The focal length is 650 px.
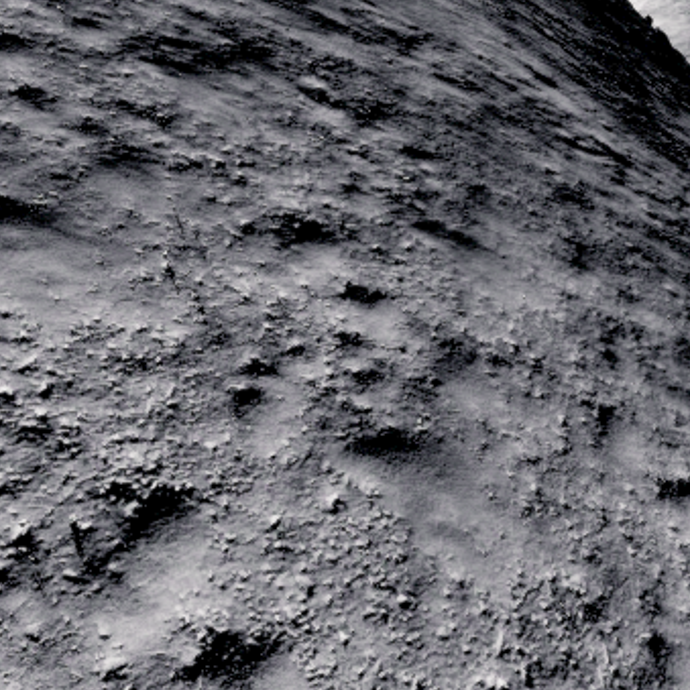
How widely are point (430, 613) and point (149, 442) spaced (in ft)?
7.94

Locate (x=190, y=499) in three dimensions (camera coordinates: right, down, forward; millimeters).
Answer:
(-1116, 1088, 4554)

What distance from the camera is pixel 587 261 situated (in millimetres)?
11308

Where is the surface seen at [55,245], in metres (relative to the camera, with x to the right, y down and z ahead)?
(-2.56, -0.89, 5.41)

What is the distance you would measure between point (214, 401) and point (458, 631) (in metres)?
2.50

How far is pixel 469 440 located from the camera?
656 centimetres

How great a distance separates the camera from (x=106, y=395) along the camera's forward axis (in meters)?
4.73

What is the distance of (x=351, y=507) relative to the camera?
5.25 metres

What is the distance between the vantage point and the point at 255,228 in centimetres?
701

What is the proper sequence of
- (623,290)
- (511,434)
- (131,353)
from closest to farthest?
1. (131,353)
2. (511,434)
3. (623,290)

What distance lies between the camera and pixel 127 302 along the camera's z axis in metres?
5.42

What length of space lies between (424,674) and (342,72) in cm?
942

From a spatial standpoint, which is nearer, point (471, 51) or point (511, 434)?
point (511, 434)

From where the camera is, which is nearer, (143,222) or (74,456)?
(74,456)

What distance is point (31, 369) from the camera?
14.9 ft

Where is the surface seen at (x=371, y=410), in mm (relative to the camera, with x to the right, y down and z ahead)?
(200, 581, 6094)

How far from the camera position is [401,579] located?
16.7ft

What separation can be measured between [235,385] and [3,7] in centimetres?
575

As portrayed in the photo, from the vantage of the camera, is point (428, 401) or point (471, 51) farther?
point (471, 51)

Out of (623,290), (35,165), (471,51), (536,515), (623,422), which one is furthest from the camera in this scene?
(471,51)

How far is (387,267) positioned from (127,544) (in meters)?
4.72

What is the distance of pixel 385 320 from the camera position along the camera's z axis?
711cm

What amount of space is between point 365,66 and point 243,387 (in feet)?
27.6
